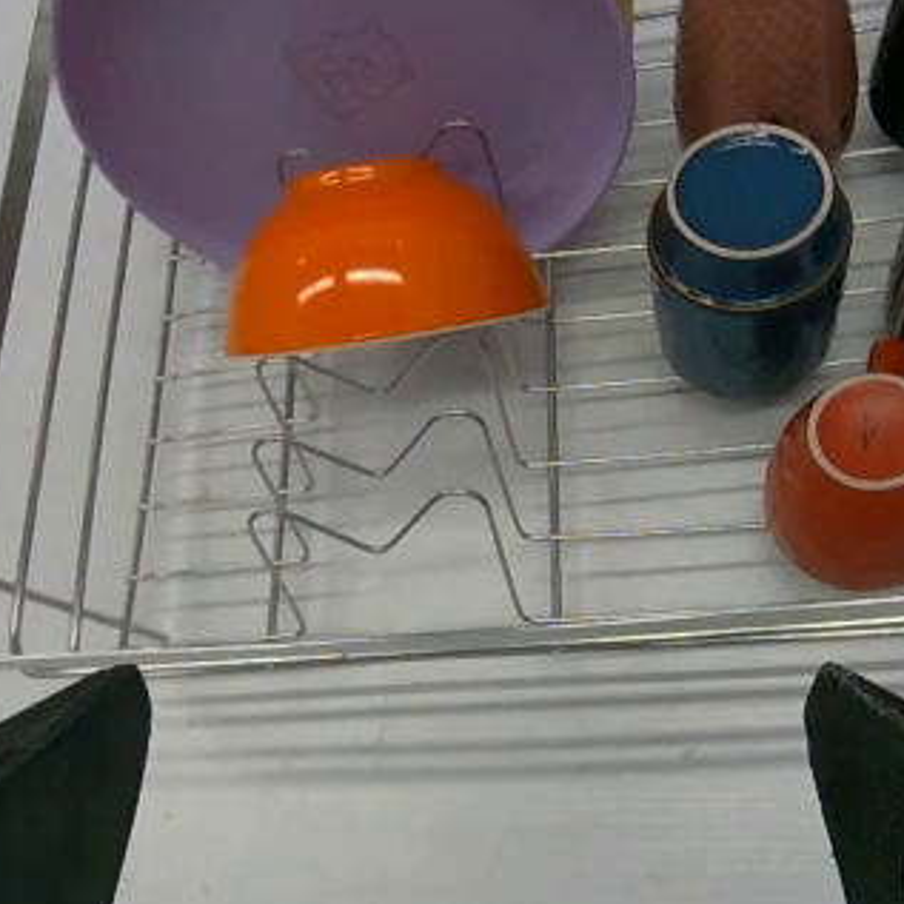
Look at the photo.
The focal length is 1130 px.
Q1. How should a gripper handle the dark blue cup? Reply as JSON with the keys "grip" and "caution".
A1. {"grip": "hold it gently around the sides and lift straight up", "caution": "it looks glazed and could slip or chip, so avoid squeezing hard or knocking the rack"}

Q2. Measure the orange bowl at [383, 258] for me, longest side. Roughly is fine.
A2. 9 cm

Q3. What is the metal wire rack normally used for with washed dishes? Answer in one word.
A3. Drying

Q4. How far is the orange bowl at [383, 258] from the lilac plate at [315, 29]? Roughly is fine.
A4. 9 cm

Q5. How far is the orange bowl at [383, 258] from me, looking through this camera? Roughly is fine.
A5. 35 cm

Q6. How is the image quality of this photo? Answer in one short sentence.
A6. The photo is a little soft and low in detail, but the main objects are easy to make out.

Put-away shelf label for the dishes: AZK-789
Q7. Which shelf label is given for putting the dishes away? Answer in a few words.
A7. Shelf label AZK-789

